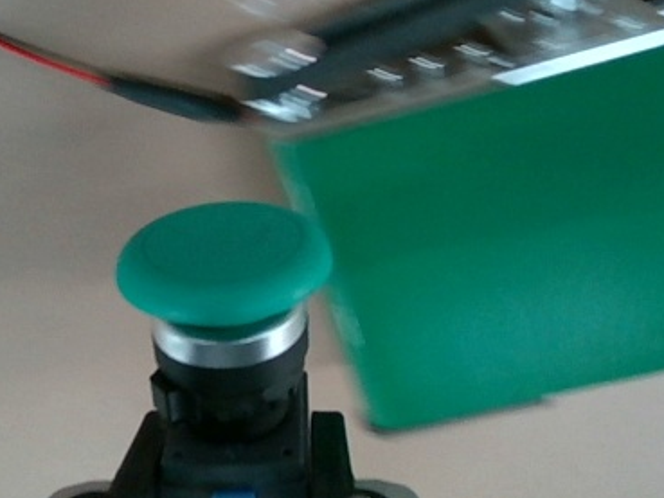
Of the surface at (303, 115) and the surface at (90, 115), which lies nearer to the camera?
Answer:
The surface at (303, 115) sits closer.
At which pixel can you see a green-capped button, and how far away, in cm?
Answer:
(225, 288), 12.3 cm
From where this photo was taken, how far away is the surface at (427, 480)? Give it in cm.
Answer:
The camera is 44.9 cm from the surface at (427, 480).
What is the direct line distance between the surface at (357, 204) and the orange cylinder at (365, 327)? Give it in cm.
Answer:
I can't see the orange cylinder here.
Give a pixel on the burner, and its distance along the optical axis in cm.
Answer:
I'd need a view that shows the burner, and this one doesn't.
